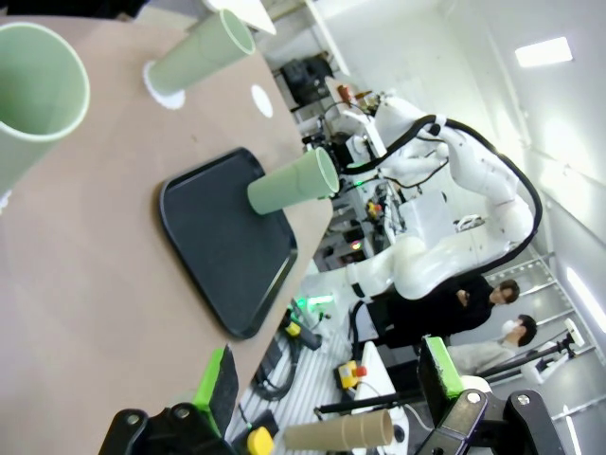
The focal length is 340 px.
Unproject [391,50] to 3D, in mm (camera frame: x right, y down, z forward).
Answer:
(1297, -2645, 4435)

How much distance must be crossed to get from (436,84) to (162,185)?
4.988 m

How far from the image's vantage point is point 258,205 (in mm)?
649

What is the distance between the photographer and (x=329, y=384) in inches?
40.05

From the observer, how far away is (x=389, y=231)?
2427 millimetres

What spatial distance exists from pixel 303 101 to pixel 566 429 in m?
3.792

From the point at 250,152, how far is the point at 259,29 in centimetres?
75.6

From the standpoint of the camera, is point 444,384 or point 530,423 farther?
point 444,384

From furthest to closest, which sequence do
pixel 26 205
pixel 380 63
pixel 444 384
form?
pixel 380 63 > pixel 26 205 > pixel 444 384

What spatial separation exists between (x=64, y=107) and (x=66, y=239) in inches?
6.37

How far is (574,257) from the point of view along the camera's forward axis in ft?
10.020

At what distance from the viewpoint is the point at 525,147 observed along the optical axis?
3.458 m

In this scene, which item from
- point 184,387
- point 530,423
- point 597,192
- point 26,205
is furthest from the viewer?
point 597,192

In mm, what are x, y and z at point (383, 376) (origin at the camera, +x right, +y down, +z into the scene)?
(312, 554, 1234)

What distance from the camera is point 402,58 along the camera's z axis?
443.4 cm

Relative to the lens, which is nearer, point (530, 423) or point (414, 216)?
point (530, 423)

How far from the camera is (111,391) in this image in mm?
279

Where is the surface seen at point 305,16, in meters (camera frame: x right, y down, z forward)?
(0.035, -2.424, 3.357)

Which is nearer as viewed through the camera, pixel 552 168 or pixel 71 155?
pixel 71 155

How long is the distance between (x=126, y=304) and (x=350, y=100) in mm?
2332

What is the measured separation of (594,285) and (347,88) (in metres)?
3.188

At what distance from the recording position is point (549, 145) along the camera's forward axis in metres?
2.871

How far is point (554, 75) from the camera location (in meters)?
2.274
